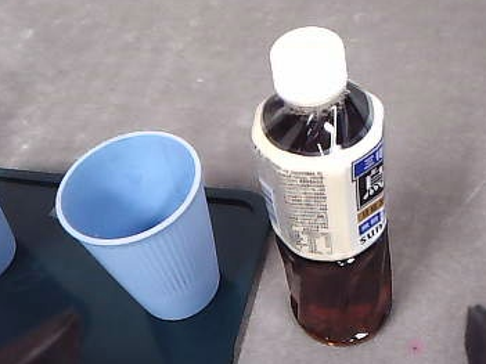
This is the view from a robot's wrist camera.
**Question:** If you kept only the pixel columns with index above width / 2, would the bottle @ (319, 132) still be visible? Return JSON.
**Answer:** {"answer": "yes"}

**Question:** Which side edge of the frame is the bottle @ (319, 132) closest to: right or left? Return JSON.
**Answer:** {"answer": "right"}

**Question:** If someone viewed this photo upside down, would the label @ (324, 201) look higher than the bottle @ (319, 132) to them? Return JSON.
**Answer:** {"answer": "yes"}

